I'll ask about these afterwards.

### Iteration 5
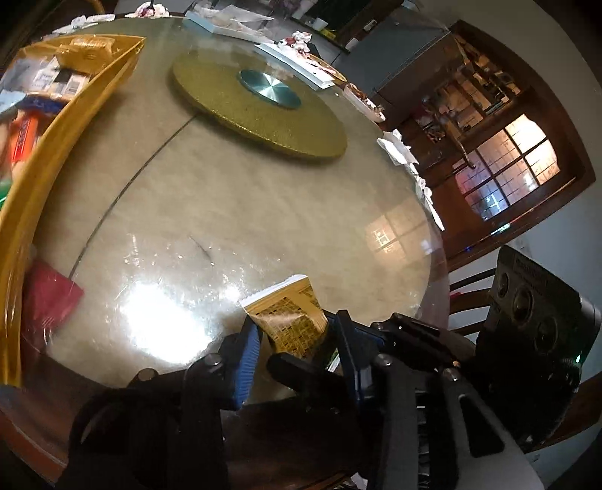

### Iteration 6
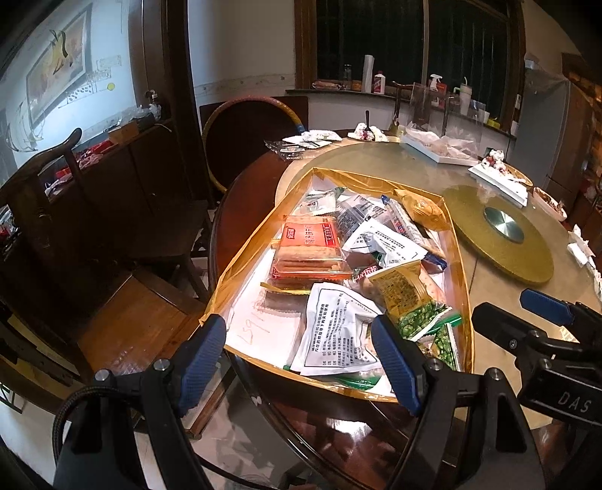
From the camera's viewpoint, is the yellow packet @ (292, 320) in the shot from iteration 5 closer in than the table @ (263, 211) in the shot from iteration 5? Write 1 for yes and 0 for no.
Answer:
1
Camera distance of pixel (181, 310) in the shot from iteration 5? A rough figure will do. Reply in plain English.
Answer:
From the lens, pixel (181, 310) in the shot from iteration 5 is about 13 centimeters away.
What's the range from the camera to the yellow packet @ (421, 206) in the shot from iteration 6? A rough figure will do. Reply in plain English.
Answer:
The yellow packet @ (421, 206) in the shot from iteration 6 appears at a camera distance of 24 centimeters.
